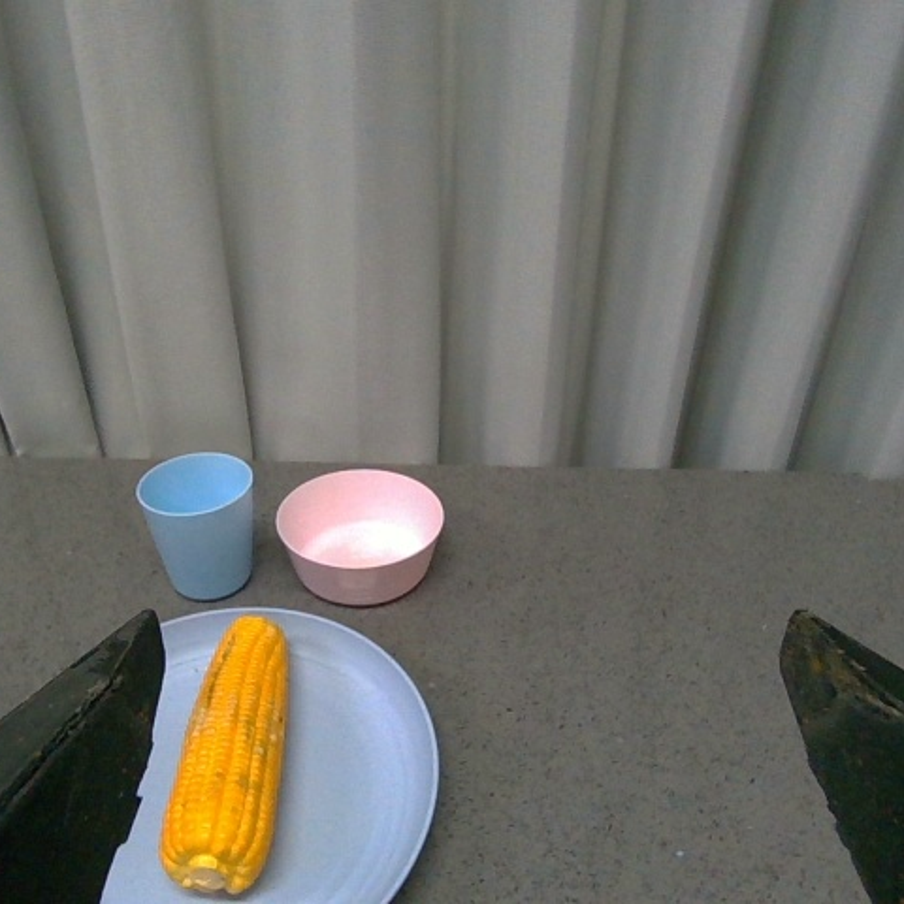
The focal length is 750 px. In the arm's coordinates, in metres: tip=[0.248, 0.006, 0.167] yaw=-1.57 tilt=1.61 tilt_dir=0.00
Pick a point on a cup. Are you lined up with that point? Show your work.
Cup: at (198, 524)
Where the gripper would land, going straight down: below the picture
Error right in the picture ≈ -0.141 m
Error up in the picture ≈ 0.330 m
Picture right, in the arm's axes = (cos(yaw), sin(yaw)) = (cos(-1.57), sin(-1.57)) = (0.001, -1.000)
Picture up, in the arm's axes = (-sin(yaw), cos(yaw)) = (1.000, 0.001)
Move = error right × picture right + error up × picture up = -0.141 × (0.001, -1.000) + 0.330 × (1.000, 0.001) = (0.330, 0.141) m
Goal = tip + move = (0.248, 0.006) + (0.330, 0.141) = (0.578, 0.147) m
Length of the move = √(0.330² + 0.141²) = 0.359 m
Lined up (within 0.02 m)? 0.359 ≥ 0.02, so no
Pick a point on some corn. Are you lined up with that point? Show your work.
Corn: at (232, 754)
Where the gripper would land, going straight down: below the picture
Error right in the picture ≈ -0.092 m
Error up in the picture ≈ 0.171 m
Picture right, in the arm's axes = (cos(yaw), sin(yaw)) = (cos(-1.57), sin(-1.57)) = (0.001, -1.000)
Picture up, in the arm's axes = (-sin(yaw), cos(yaw)) = (1.000, 0.001)
Move = error right × picture right + error up × picture up = -0.092 × (0.001, -1.000) + 0.171 × (1.000, 0.001) = (0.171, 0.092) m
Goal = tip + move = (0.248, 0.006) + (0.171, 0.092) = (0.419, 0.098) m
Length of the move = √(0.171² + 0.092²) = 0.194 m
Lined up (within 0.02 m)? 0.194 ≥ 0.02, so no
